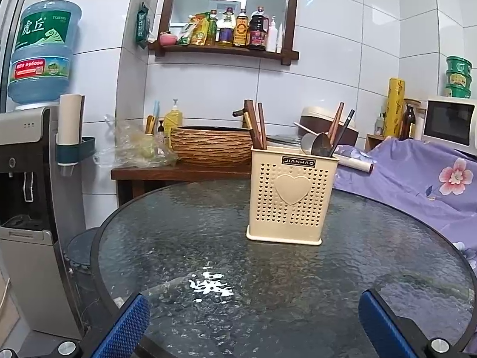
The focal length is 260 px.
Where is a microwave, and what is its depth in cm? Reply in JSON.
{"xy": [467, 126], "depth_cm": 77.8}
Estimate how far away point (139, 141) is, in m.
0.925
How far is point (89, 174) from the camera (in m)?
0.898
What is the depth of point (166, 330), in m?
0.241
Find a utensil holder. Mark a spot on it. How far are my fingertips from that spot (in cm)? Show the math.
Where the fingertips would meet: pixel (254, 285), depth ≈ 13.1 cm
Utensil holder: pixel (292, 185), depth ≈ 41.0 cm
Ahead = object depth - fingertip depth = 41.0 - 13.1 = 27.9 cm
Right of the fingertips ≈ 5.9 cm
Down from the fingertips ≈ -8.5 cm
Distance = √(ahead² + right² + down²) = √(27.9² + 5.9² + (-8.5)²) = 29.8 cm
